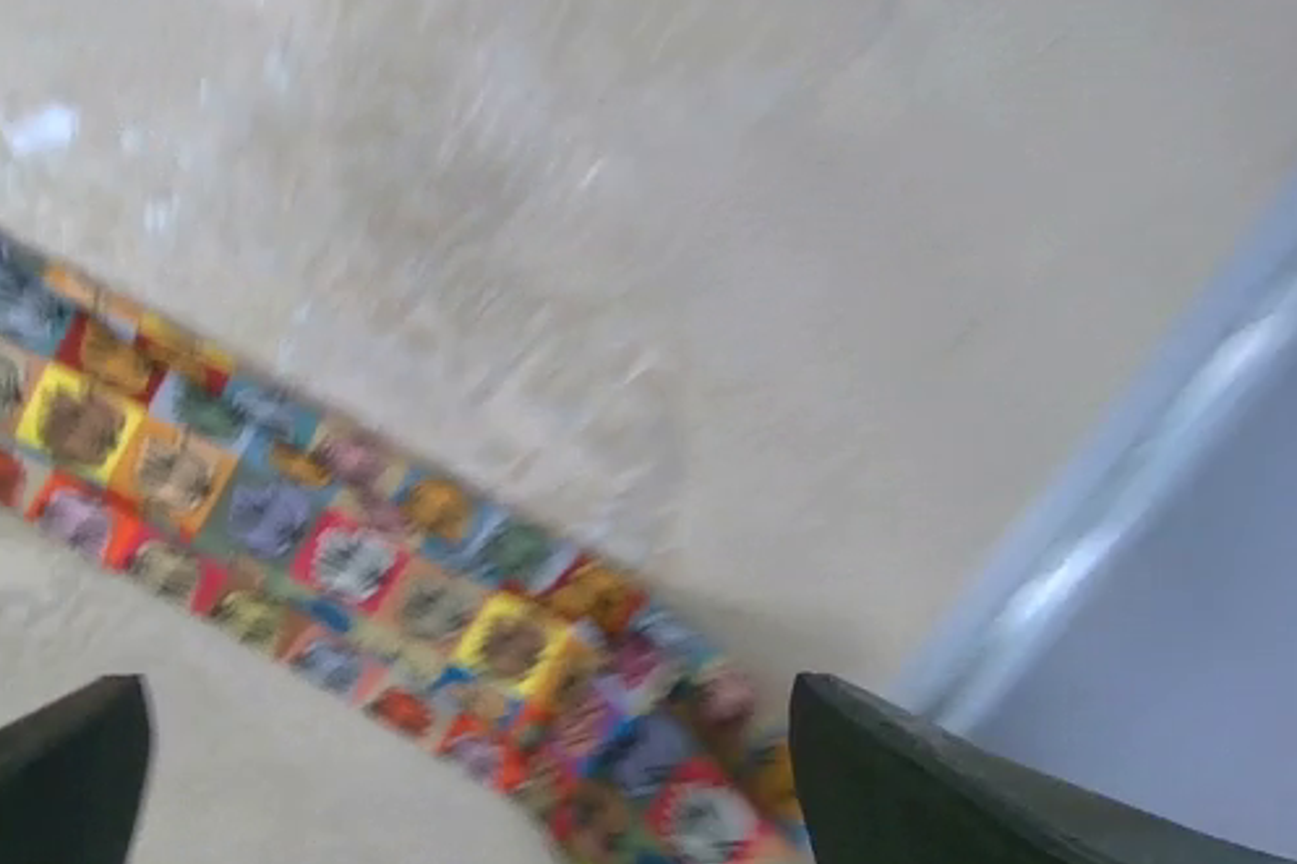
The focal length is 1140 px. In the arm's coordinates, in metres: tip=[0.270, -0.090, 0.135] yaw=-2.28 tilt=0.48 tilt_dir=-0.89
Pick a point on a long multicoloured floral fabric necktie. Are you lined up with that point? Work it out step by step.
Long multicoloured floral fabric necktie: at (473, 627)
Going straight down, the gripper lands at: (415, 408)
Error right in the image ~ 0.014 m
Error up in the image ~ -0.056 m
Image right, in the arm's axes = (cos(yaw), sin(yaw)) = (cos(-2.28), sin(-2.28)) = (-0.651, -0.759)
Image up, in the arm's axes = (-sin(yaw), cos(yaw)) = (0.759, -0.651)
Move = error right * image right + error up * image up = 0.014 * (-0.651, -0.759) + (-0.056) * (0.759, -0.651) = (-0.052, 0.026) m
Goal = tip + move = (0.270, -0.090) + (-0.052, 0.026) = (0.218, -0.064) m
Distance to move = sqrt((-0.052)**2 + 0.026**2) = 0.058 m
Lined up (within 0.02 m)? 0.058 >= 0.02, so no
